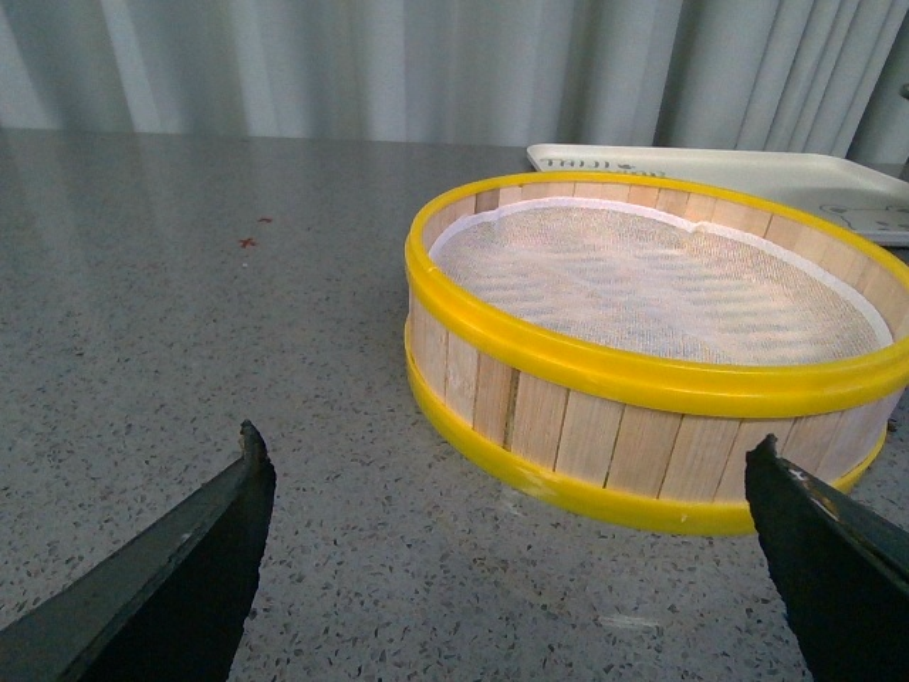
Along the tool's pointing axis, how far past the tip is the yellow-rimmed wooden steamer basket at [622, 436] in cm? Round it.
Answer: Roughly 6 cm.
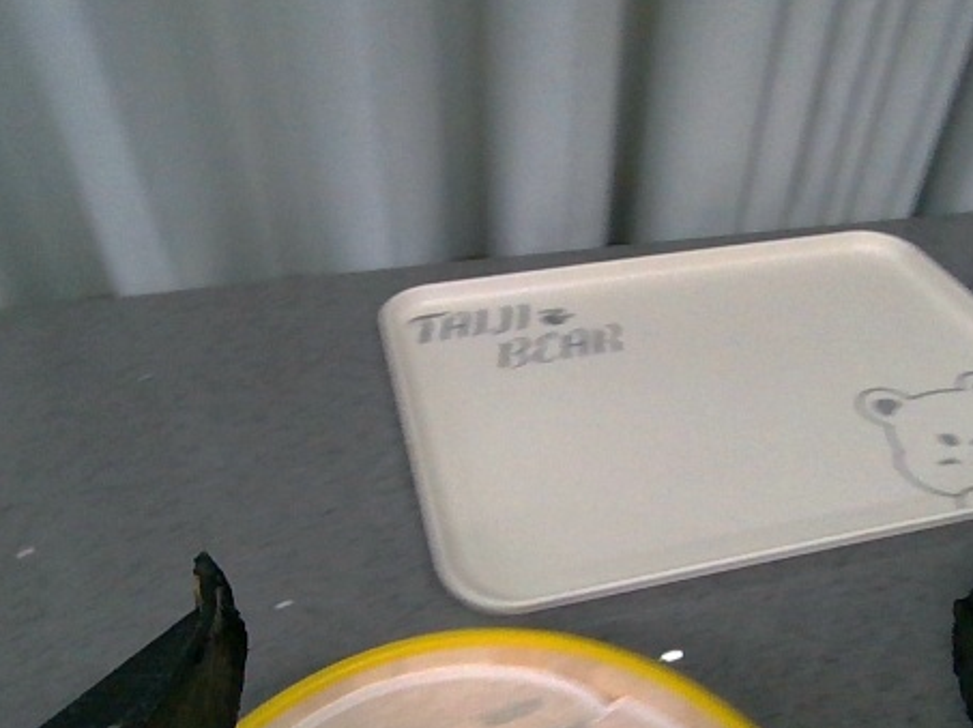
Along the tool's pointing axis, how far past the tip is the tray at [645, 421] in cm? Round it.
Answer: Roughly 35 cm.
